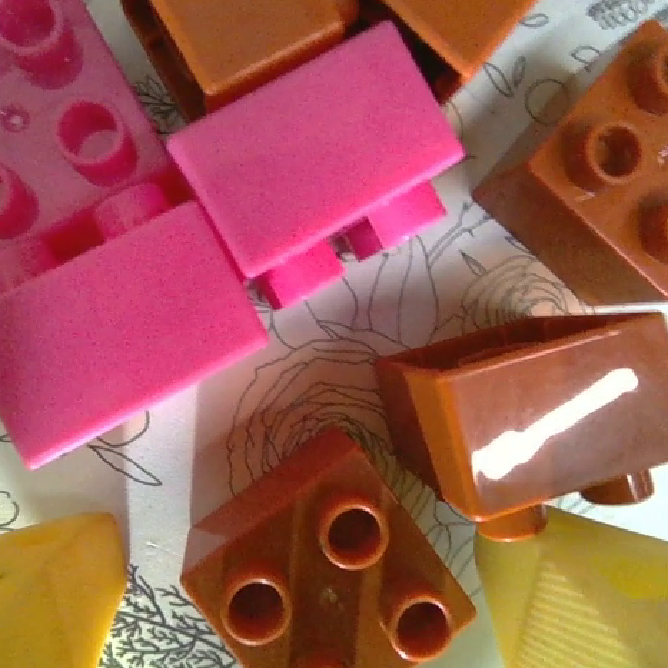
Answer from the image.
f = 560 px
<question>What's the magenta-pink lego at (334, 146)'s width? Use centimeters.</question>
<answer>3.1 cm</answer>
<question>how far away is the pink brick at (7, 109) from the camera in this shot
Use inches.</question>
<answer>2.9 in</answer>
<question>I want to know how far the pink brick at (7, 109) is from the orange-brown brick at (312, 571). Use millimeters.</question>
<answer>75 mm</answer>
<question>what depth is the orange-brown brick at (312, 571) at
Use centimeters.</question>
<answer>7.8 cm</answer>
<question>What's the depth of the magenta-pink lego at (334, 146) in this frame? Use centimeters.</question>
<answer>6.6 cm</answer>
